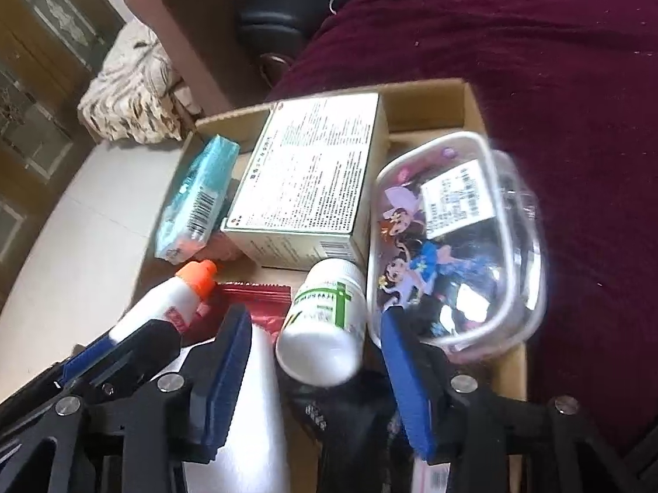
To grasp the pill bottle, the gripper must open about 3.3 centimetres.
The camera is separated from the pill bottle by 13.7 centimetres.
